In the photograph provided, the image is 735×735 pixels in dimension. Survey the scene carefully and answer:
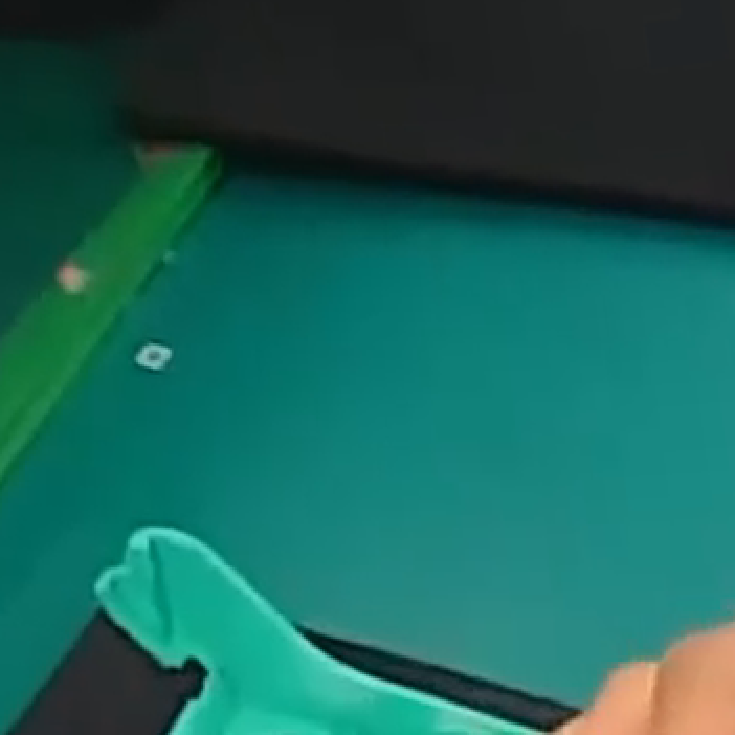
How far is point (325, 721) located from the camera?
40.4 cm

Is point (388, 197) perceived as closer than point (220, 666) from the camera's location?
No

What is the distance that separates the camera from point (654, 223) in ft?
1.839

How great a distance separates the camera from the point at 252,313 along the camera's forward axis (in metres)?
0.567

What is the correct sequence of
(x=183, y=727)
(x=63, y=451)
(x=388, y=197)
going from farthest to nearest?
(x=388, y=197) > (x=63, y=451) > (x=183, y=727)

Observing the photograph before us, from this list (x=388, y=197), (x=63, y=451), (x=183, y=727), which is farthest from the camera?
(x=388, y=197)

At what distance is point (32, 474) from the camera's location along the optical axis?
1.673 feet

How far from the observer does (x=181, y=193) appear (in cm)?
59.5

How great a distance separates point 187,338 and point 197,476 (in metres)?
0.049

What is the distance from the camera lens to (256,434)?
0.555 m

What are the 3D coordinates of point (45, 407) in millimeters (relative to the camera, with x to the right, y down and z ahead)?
(-100, 12, 517)

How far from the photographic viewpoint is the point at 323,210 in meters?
0.590

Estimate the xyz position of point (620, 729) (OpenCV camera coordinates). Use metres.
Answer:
(0.037, 0.052, 0.244)

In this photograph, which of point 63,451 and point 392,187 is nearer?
point 63,451

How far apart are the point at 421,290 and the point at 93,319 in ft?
0.367

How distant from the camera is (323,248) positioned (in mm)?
580

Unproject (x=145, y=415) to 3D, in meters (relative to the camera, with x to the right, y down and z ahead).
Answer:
(-0.072, 0.015, 0.537)

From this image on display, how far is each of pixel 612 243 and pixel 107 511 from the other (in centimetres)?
18.9

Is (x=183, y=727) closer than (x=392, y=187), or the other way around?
(x=183, y=727)

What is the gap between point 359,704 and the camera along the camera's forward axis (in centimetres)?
40.2

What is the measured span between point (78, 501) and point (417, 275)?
0.454 feet

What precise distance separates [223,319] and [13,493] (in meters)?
0.098

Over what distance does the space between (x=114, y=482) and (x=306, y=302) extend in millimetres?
93
